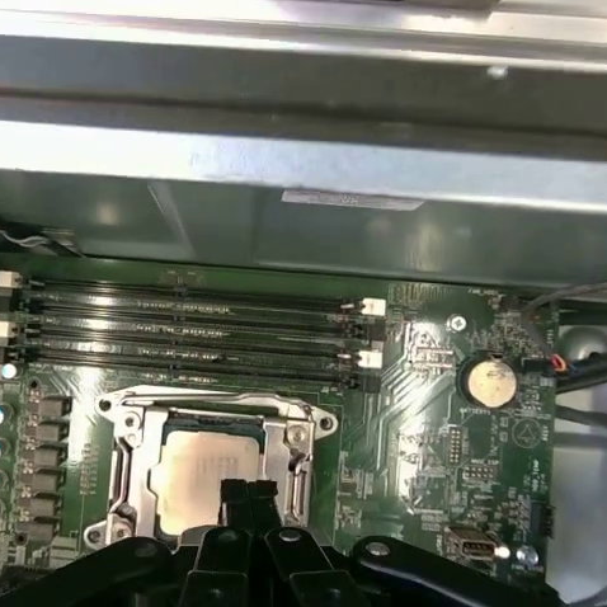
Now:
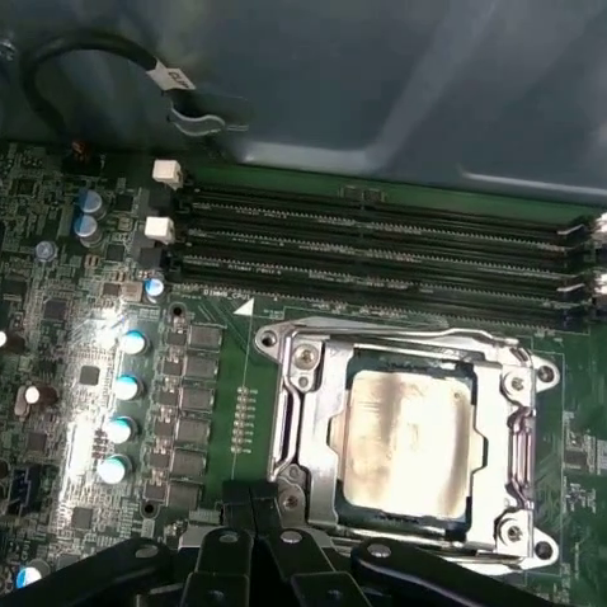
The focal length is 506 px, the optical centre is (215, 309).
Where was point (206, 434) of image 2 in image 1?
[58, 483]
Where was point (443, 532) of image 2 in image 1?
hidden
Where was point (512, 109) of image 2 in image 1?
[255, 243]
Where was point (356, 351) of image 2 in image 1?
[170, 414]
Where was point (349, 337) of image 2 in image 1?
[167, 402]
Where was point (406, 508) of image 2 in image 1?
hidden
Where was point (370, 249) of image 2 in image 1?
[186, 326]
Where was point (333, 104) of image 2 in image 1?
[124, 232]
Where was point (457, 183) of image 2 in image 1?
[259, 266]
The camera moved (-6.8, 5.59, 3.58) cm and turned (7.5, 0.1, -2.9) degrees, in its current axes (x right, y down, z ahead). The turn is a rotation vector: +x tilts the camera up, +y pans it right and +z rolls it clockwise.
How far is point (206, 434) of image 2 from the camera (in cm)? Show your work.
Match in image 1: (58, 483)
Lens distortion: small
Without the rotation = (58, 483) rotated by (-7.5, -0.1, 2.9) degrees = (37, 552)
Disparity in x = 37 - 206 = -169 px
Pixels from centre = 37 - 215 = -178 px
Depth = (focal length * move right - pixels from centre * move ahead) / disparity = (506 * (-6.8) - (-178) * 3.58) / (-169) = (-3440.8 - (-637.24)) / (-169) = -2803.56 / (-169) = 16.6 cm
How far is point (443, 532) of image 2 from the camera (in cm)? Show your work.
Match in image 1: hidden, so can't triangulate
Depth ≈ 15.6 cm
